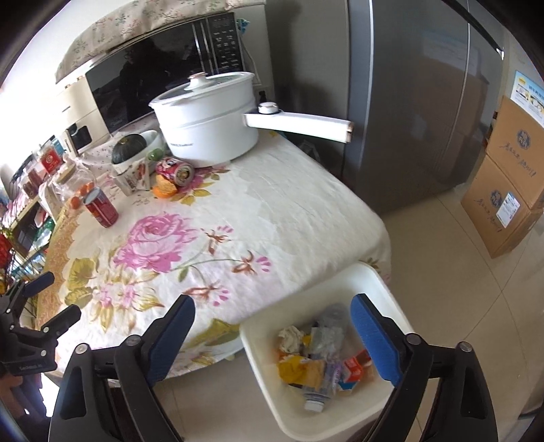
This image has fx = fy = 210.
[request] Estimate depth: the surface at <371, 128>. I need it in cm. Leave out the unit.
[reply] 36.5
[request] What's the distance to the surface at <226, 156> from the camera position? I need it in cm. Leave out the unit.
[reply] 40.8
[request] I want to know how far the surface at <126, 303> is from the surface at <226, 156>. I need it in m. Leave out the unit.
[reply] 0.337
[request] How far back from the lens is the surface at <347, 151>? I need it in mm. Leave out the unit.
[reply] 471
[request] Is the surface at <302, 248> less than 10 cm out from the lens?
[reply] No.
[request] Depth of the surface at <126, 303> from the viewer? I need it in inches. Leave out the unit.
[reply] 10.0
